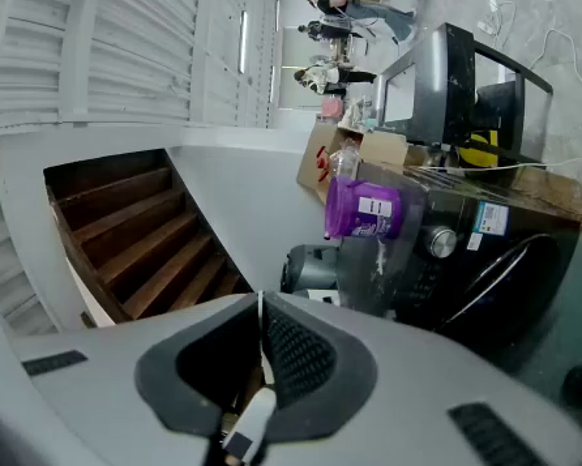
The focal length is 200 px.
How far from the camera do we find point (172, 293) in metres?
1.331

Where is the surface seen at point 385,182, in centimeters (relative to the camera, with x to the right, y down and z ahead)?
(28.0, -14.0, 54.7)

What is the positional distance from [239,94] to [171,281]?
3819mm

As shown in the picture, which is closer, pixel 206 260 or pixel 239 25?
pixel 206 260

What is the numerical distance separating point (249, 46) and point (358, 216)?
14.664 ft

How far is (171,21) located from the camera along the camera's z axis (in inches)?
43.57

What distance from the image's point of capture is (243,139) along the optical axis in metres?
1.911

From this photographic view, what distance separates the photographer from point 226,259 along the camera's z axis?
6.741 feet

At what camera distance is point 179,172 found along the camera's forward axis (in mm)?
1736

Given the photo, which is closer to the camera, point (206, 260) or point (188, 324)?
point (188, 324)

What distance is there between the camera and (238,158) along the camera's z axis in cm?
172.2

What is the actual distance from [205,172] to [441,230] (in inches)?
75.09

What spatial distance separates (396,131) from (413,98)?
0.222m

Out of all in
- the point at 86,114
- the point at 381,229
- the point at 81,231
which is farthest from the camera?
the point at 81,231

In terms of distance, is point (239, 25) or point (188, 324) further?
point (239, 25)

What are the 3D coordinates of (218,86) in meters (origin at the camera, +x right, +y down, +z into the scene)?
(-1.109, -2.311, 2.452)

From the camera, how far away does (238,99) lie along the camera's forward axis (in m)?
3.334

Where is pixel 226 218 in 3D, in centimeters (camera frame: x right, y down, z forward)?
(-65.3, -13.6, 192.9)

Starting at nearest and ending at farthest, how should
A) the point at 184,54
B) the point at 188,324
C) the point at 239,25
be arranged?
the point at 188,324, the point at 184,54, the point at 239,25

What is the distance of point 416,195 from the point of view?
39.1 cm

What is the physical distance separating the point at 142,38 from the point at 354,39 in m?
4.943

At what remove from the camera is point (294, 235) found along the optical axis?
6.505 feet

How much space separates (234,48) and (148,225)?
3511 millimetres
